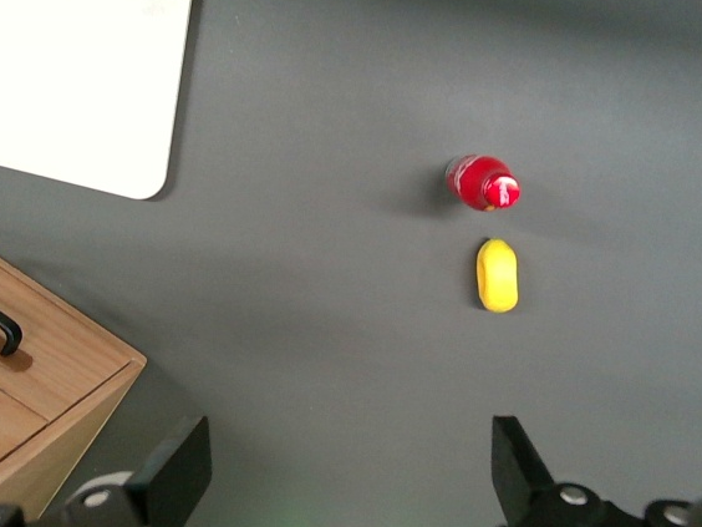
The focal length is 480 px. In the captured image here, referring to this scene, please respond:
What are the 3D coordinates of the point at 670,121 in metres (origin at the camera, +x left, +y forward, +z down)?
(-0.355, 0.510, -0.158)

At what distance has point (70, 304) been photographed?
0.611m

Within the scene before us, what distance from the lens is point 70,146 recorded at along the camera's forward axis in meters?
0.563

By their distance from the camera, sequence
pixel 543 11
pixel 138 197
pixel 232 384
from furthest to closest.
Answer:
pixel 232 384, pixel 138 197, pixel 543 11

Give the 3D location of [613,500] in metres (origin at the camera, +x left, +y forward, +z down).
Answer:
(-0.352, 0.622, 0.318)

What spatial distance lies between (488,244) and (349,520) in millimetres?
422

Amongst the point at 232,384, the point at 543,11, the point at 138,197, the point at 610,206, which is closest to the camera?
the point at 543,11

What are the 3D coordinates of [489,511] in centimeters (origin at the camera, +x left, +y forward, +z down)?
(-18.8, 63.8, 33.6)

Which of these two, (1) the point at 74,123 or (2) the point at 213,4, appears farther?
(1) the point at 74,123

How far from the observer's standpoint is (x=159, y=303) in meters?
0.603

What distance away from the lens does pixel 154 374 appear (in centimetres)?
62.6

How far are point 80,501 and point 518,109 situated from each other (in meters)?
0.531

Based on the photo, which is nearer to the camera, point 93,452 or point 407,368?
point 407,368

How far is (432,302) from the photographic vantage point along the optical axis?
577mm

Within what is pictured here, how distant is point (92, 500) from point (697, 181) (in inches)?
24.86

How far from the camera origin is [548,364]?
584 mm

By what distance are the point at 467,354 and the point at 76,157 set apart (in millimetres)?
518

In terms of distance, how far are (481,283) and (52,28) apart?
54.9 centimetres

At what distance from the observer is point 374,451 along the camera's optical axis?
0.629 metres

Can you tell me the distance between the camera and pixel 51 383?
0.498 meters

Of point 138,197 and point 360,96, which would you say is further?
point 138,197

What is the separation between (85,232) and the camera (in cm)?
58.9

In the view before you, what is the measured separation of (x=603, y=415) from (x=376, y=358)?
30.0 centimetres
